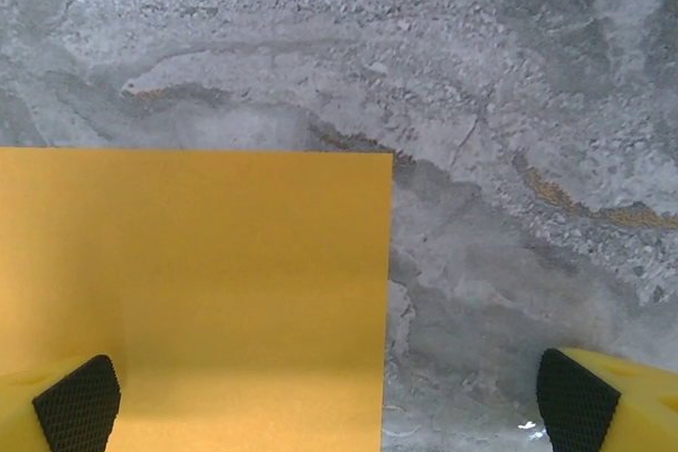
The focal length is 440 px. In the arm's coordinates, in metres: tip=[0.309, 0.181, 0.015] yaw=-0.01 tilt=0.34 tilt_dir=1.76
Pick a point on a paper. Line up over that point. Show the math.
Paper: pixel (224, 274)
Spot straight below the gripper: (327, 367)
Gap right in the image ~ -0.021 m
Gap up in the image ~ 0.022 m
Image right, in the arm's axes = (cos(yaw), sin(yaw)) = (cos(-0.01), sin(-0.01)) = (1.000, -0.010)
Image up, in the arm's axes = (-sin(yaw), cos(yaw)) = (0.010, 1.000)
Move = gap right * image right + gap up * image up = -0.021 * (1.000, -0.010) + 0.022 * (0.010, 1.000) = (-0.021, 0.022) m
Goal = tip + move = (0.309, 0.181) + (-0.021, 0.022) = (0.288, 0.203) m
Length of the move = sqrt((-0.021)**2 + 0.022**2) = 0.030 m
Already lined up (within 0.02 m)? 0.030 >= 0.02, so no
